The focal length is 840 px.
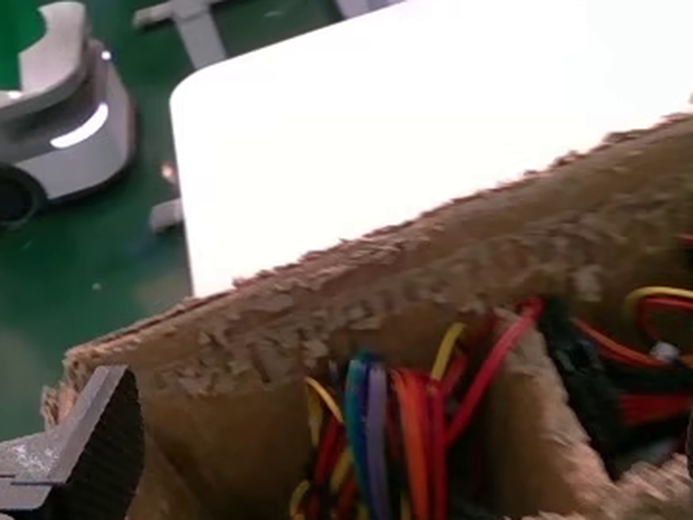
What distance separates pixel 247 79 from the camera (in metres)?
0.906

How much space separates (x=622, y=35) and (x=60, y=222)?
1561 millimetres

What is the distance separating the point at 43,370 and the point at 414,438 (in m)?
1.587

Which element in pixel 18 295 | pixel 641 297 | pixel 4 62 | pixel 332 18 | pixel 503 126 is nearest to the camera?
pixel 641 297

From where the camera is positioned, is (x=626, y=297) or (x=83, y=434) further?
(x=626, y=297)

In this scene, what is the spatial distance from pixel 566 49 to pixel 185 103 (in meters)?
0.392

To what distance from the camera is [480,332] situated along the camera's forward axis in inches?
10.38

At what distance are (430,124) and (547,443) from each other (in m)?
0.574

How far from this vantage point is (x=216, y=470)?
27.9cm

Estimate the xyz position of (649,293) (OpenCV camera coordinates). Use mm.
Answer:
(88, 10, 242)

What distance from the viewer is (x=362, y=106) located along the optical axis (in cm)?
81.4

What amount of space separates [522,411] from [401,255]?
0.058 meters

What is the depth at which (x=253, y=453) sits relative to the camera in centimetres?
27.8

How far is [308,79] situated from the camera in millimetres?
870

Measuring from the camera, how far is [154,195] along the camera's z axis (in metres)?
1.983

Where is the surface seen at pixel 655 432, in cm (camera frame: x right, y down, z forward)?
(9.9, 5.5, 26.3)

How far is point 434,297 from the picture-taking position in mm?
258

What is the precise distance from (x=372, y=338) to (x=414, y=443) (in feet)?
0.137

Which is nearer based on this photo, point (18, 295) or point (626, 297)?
point (626, 297)

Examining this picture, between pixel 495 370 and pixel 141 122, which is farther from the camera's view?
pixel 141 122

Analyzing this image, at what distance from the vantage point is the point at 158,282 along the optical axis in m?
1.761

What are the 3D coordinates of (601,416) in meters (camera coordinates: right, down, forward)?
(0.077, 0.048, 0.249)

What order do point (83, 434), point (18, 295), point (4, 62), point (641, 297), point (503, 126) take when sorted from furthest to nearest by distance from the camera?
point (18, 295), point (4, 62), point (503, 126), point (641, 297), point (83, 434)
